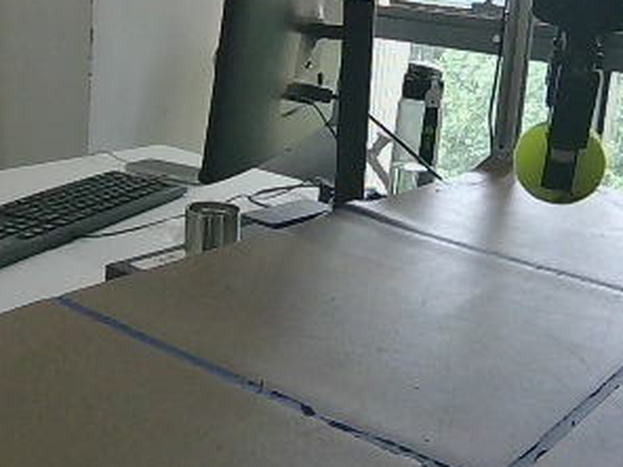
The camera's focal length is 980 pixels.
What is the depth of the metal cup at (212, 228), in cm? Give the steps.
Actual span ≈ 5.4 cm
Opposite edges: (186, 228), (238, 228)
Apparent span = 238 - 186 = 52 px
Distance = focal length · actual span / apparent span = 980 · 5.4 / 52 = 101.8 cm
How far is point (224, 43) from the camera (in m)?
1.026
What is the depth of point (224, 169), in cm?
107.6
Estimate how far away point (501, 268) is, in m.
0.962
